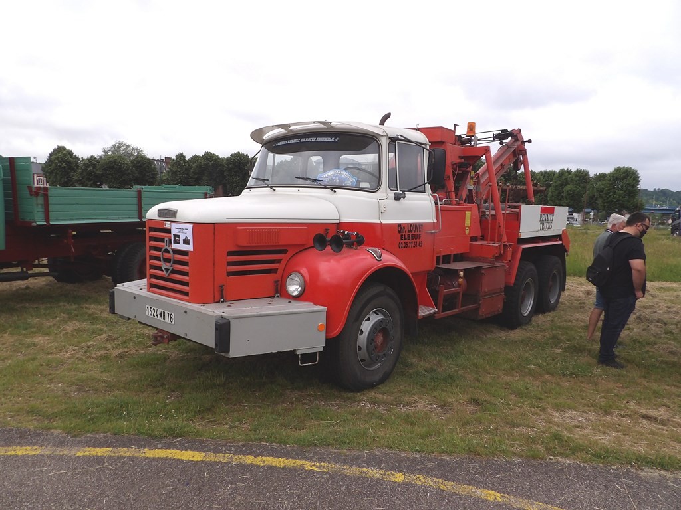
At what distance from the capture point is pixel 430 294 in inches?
229

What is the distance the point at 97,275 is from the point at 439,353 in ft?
23.1

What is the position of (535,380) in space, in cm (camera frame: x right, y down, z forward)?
(205, 132, 503)

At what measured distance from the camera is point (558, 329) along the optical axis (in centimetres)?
714

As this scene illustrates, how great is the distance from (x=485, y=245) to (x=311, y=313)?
3535mm

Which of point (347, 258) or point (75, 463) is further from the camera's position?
point (347, 258)

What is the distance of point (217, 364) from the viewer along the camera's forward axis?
5.02 metres

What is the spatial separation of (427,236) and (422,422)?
2.20 m

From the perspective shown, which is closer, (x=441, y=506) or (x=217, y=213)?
(x=441, y=506)

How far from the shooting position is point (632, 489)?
10.2 feet

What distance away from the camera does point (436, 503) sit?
2.88 m

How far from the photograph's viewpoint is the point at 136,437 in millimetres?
3549

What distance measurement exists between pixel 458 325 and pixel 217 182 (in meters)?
27.9

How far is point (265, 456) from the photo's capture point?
3.33 m

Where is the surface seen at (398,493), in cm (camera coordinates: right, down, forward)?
(36, 148, 296)

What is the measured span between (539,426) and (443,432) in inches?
34.0

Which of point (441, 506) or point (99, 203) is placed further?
point (99, 203)

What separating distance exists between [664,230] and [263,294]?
4888 cm

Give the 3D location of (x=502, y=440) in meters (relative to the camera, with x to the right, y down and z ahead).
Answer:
(1.24, 1.42, 3.64)

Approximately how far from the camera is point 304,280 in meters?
4.01

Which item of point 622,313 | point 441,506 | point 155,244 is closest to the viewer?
point 441,506

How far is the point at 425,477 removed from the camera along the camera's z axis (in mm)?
3131

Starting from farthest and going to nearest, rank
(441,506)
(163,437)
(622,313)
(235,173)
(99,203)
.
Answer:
(235,173) > (99,203) > (622,313) > (163,437) > (441,506)
